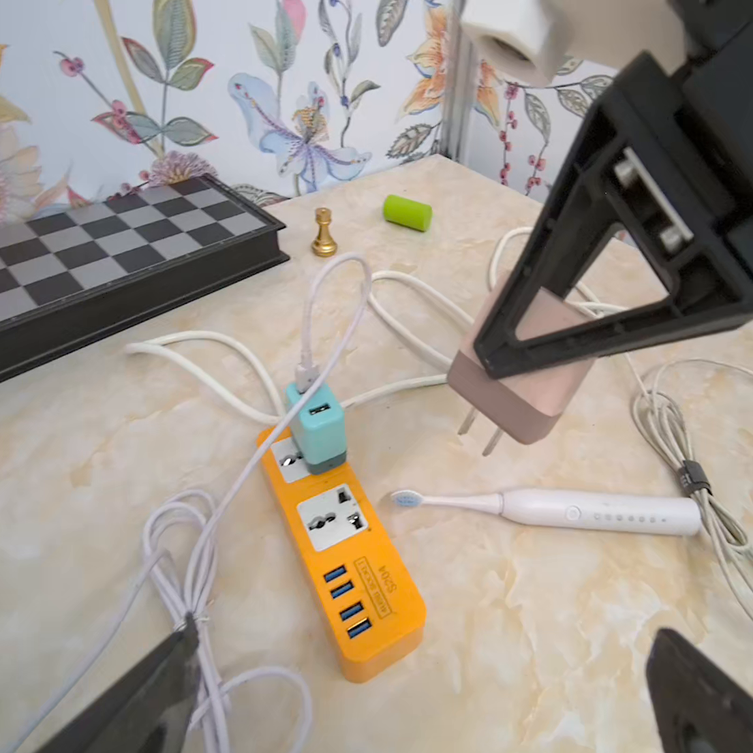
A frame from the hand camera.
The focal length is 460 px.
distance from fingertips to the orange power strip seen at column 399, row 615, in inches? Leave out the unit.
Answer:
6.2
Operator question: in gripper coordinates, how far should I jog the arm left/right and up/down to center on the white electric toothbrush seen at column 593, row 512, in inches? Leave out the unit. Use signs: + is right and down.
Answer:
4.4, 4.5
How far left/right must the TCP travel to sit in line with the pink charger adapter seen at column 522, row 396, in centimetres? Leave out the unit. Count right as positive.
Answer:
3.2
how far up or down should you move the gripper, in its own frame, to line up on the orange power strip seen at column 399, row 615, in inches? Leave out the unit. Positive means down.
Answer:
4.6
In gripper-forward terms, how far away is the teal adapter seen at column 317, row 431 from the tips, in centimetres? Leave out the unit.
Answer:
16.7
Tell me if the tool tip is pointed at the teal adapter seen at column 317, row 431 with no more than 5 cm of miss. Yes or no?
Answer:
no
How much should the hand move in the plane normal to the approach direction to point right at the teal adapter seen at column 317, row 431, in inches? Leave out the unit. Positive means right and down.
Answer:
-2.5, 1.9
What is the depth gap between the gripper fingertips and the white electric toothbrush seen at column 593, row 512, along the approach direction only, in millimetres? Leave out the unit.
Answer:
179
